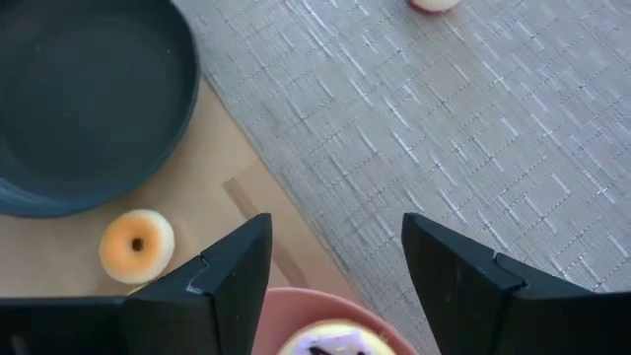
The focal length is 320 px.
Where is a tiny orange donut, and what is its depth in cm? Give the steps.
Location: (136, 248)
Edges: (100, 246), (174, 246)
Span in pixels = 174 − 100 = 74 px
True span ≈ 4.8 cm
Distance = focal length × true span / span in pixels = 320 × 4.8 / 74 = 20.8 cm
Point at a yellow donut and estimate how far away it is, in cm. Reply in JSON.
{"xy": [333, 336], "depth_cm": 18.5}
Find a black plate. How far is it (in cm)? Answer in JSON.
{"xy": [100, 68], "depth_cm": 25.3}
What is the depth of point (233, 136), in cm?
24.4
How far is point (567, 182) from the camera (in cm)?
23.3
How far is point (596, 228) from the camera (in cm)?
22.6
